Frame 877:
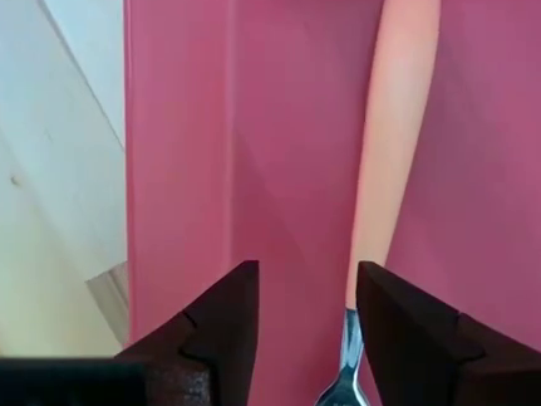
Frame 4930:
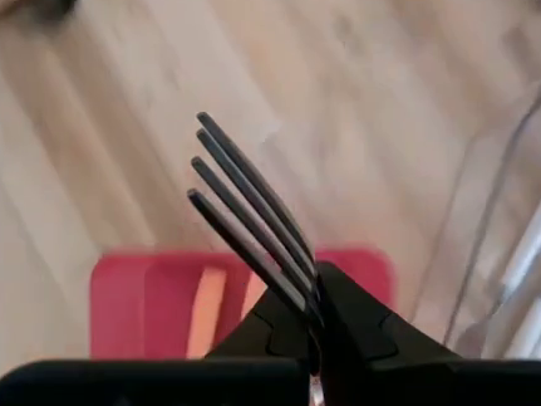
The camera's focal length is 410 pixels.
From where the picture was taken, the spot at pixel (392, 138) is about 32 cm away.
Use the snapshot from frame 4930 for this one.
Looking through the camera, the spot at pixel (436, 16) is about 33 cm away.
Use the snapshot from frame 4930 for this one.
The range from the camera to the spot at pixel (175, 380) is 3 cm.
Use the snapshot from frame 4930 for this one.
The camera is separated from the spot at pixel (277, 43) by 33 cm.
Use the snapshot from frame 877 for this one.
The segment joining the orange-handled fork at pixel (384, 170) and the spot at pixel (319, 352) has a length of 8 cm.
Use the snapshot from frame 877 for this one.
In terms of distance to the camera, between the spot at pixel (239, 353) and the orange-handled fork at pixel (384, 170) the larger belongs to the orange-handled fork at pixel (384, 170).
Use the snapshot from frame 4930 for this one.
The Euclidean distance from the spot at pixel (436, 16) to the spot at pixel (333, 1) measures 8 cm.
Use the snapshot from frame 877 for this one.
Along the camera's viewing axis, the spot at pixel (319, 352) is 16 cm out.
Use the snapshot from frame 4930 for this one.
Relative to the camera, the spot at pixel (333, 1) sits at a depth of 33 cm.
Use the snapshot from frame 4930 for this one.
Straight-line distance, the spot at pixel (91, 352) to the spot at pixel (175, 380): 33 cm.
